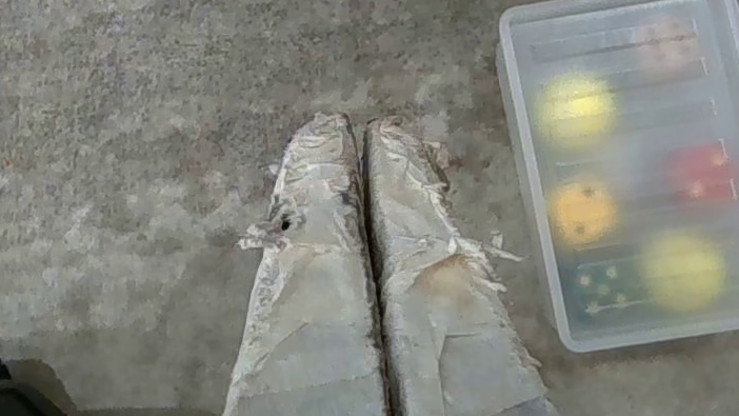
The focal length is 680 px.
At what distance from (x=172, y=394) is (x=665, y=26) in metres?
0.516

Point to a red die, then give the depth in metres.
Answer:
[700,173], 0.564 metres

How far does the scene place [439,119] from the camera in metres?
0.617

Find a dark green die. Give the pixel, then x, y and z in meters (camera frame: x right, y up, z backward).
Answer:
(597,288), at (0.177, -0.063, -0.558)

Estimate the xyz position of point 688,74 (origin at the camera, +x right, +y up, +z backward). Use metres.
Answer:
(0.252, 0.107, -0.563)

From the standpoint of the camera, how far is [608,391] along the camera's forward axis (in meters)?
0.605

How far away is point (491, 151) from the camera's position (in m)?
0.616

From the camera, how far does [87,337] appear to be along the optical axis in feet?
1.951

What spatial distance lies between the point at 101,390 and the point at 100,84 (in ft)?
0.921

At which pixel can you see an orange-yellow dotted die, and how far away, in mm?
[581, 212], 560 mm

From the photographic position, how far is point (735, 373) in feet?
2.003

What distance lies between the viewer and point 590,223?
560mm

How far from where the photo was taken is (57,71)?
615 millimetres

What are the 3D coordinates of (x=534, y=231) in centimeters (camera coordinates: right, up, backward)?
(12.6, -1.8, -54.6)

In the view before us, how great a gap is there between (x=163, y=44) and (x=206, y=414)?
0.340 metres

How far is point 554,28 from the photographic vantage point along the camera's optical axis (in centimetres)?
54.9

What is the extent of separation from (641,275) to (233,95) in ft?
1.238
